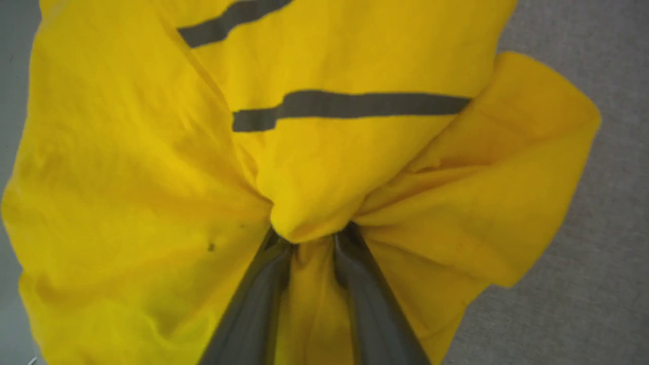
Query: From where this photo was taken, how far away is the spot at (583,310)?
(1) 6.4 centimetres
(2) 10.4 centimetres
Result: 2
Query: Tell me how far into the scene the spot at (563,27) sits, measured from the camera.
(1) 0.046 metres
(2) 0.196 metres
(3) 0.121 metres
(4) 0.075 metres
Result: 3
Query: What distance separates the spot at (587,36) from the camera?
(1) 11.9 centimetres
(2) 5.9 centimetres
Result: 1
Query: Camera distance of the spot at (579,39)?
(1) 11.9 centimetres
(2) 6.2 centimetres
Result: 1
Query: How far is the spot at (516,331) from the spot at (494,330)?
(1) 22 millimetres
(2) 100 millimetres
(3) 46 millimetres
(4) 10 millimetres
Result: 4
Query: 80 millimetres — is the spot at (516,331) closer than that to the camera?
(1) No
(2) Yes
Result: 1
